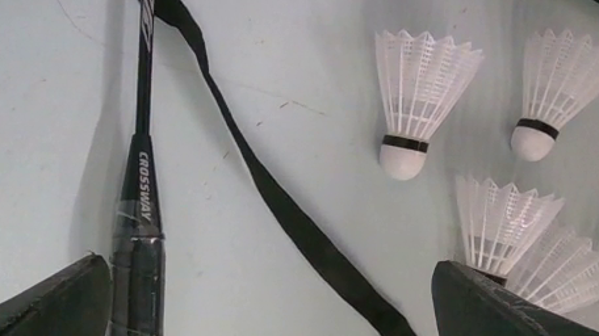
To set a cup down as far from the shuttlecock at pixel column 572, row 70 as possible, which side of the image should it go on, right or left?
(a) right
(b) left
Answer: (b) left
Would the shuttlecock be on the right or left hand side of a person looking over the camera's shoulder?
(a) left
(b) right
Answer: (b) right
